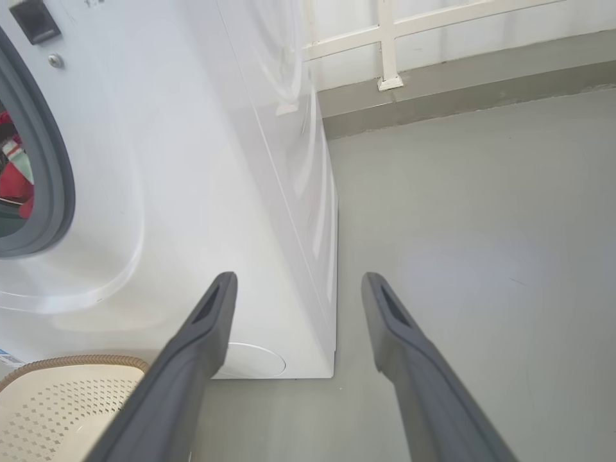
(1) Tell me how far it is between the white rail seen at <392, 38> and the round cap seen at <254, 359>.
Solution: They're about 77.7 cm apart.
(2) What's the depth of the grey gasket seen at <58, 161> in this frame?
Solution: That's 20.9 cm.
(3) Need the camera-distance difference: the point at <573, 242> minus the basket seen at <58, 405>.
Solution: About 6.4 cm.
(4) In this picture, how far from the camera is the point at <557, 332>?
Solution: Approximately 40.0 cm.
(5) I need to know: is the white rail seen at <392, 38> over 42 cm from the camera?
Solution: Yes
